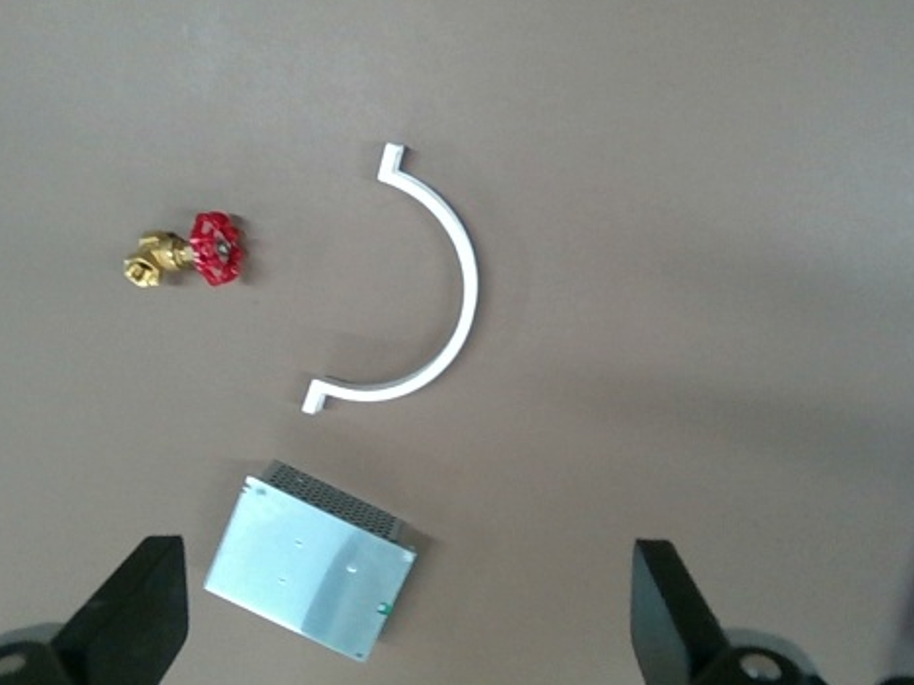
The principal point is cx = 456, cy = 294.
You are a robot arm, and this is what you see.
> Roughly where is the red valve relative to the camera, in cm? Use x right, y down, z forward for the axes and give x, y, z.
(-16.2, -3.7, 50.4)
